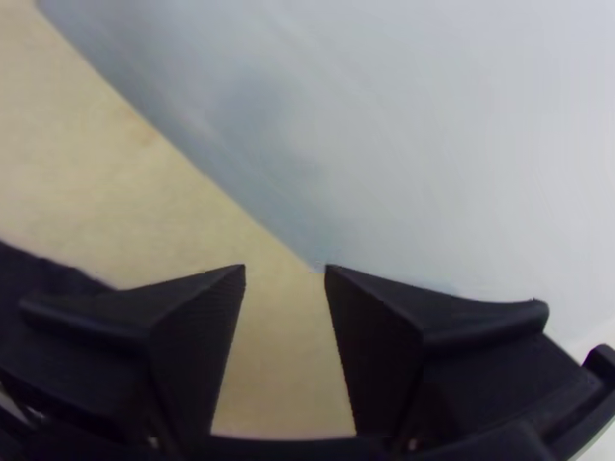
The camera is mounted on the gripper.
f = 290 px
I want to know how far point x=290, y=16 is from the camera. Approximately 8.8 inches.
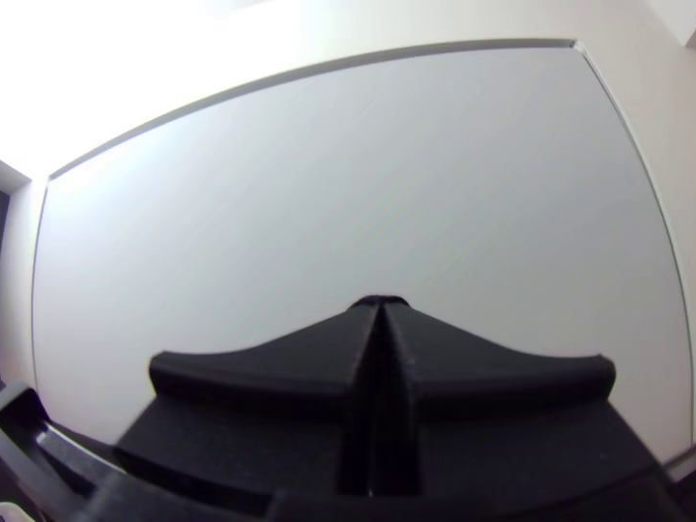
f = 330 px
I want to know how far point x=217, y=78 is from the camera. Approximately 28.3 inches.
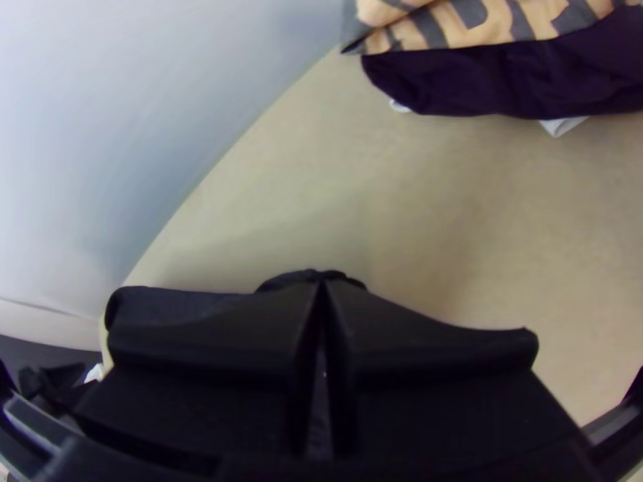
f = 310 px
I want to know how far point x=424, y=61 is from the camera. Approximately 6.7 inches.
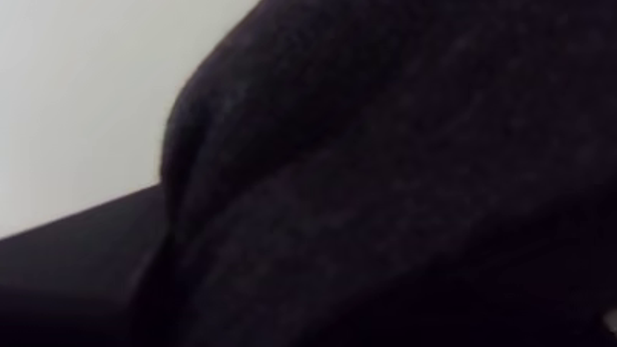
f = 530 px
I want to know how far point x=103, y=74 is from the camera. Approximately 16.7 inches.
